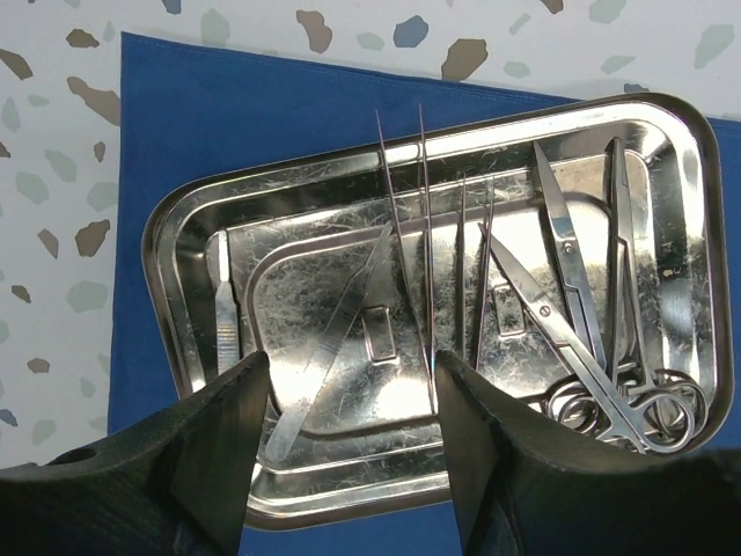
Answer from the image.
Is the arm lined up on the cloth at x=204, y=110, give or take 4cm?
nope
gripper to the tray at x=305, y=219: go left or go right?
left
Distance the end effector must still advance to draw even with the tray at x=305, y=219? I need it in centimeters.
7.3
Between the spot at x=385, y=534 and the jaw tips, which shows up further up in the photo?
the jaw tips
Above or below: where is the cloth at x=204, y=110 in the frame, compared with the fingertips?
above
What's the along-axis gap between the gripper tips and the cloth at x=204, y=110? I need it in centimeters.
10.1
